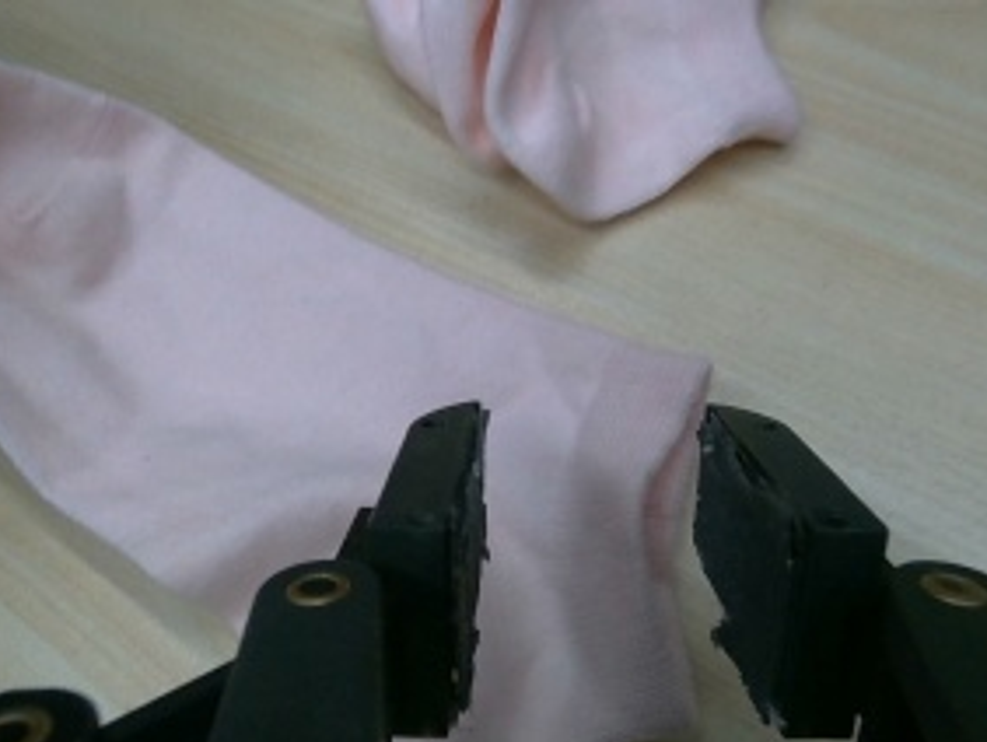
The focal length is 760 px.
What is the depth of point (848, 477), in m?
0.132
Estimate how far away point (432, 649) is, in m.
0.074
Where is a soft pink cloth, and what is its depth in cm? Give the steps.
Location: (593, 92)
Edge pixels: (439, 110), (796, 110)
Size in the image = 796 - 439 = 357 px
Physical size ≈ 7.2 cm
Distance = focal length · physical size / size in the image = 760 · 7.2 / 357 = 15.3 cm
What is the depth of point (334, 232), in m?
0.162
